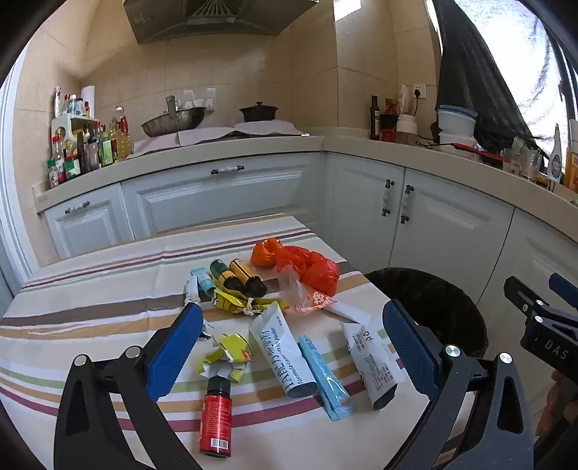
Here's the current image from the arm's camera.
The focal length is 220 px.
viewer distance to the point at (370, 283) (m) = 0.287
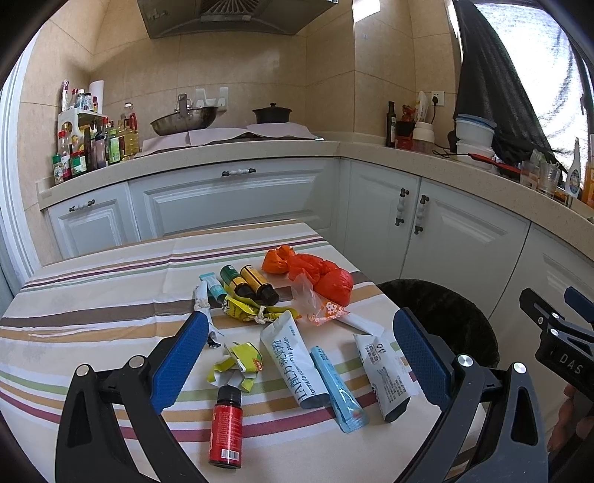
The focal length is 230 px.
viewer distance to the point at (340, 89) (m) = 0.891
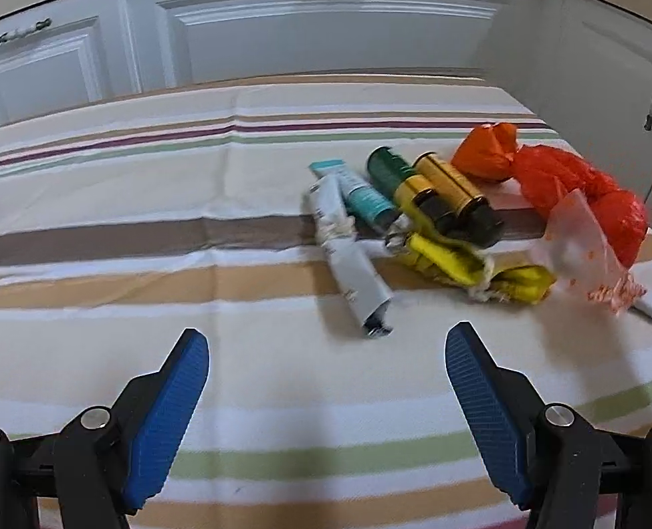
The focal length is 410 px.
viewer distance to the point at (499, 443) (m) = 0.079
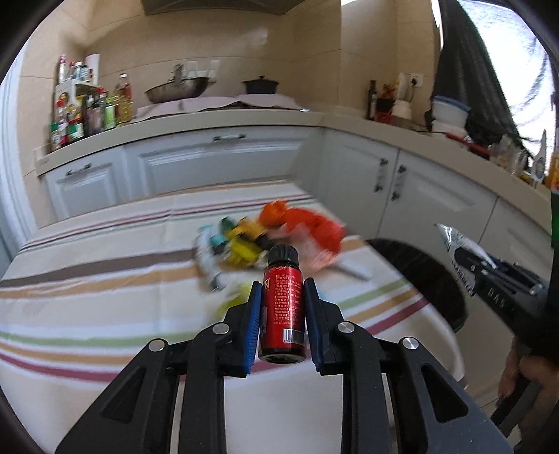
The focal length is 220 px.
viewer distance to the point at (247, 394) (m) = 0.132
